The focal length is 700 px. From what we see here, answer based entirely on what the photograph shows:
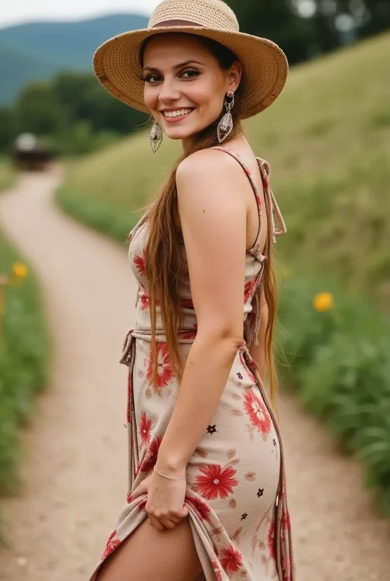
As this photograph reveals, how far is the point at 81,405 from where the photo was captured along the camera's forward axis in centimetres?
558

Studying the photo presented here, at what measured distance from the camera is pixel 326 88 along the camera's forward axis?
1728cm

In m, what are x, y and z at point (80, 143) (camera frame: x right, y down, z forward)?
(-8.79, -11.28, 53.75)

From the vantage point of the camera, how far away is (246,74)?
1878 mm

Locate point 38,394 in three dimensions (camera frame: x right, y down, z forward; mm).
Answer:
(-1284, 851, 5742)

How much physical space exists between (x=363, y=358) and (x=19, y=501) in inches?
91.6

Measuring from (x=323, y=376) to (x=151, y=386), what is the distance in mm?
3336

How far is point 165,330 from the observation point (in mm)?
1676

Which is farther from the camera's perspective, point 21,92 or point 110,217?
point 21,92

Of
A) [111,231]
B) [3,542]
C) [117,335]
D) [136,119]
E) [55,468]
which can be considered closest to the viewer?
[3,542]

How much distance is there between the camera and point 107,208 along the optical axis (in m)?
17.2

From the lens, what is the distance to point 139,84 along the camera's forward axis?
7.01 ft

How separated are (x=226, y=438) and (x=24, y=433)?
3623mm

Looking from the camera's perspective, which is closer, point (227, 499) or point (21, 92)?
point (227, 499)

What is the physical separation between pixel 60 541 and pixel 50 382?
2553 mm

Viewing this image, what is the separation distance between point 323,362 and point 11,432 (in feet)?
7.37

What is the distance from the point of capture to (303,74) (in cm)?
2169

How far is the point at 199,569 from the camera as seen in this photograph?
5.43 ft

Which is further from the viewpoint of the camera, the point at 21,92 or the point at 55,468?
the point at 21,92

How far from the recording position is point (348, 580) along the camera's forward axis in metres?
3.16

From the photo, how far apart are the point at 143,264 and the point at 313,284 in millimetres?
5327

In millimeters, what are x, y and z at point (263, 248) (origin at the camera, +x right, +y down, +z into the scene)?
(176, -108, 1787)

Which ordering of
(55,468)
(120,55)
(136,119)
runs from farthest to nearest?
1. (136,119)
2. (55,468)
3. (120,55)
